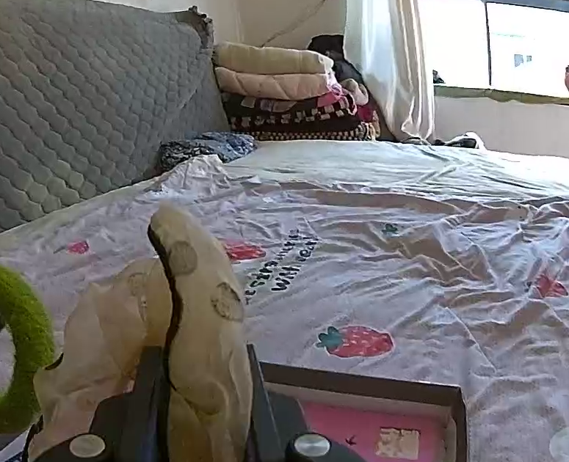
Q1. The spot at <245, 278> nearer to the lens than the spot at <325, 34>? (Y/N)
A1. Y

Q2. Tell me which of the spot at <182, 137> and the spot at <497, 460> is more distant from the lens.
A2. the spot at <182, 137>

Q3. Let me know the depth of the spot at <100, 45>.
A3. 1.167 m

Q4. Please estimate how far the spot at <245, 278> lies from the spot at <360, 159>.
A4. 0.905 m

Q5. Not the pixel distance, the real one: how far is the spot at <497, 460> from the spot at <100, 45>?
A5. 1.333 m

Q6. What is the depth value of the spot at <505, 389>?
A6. 0.346 m

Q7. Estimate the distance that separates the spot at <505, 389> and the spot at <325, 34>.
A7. 2.601 m

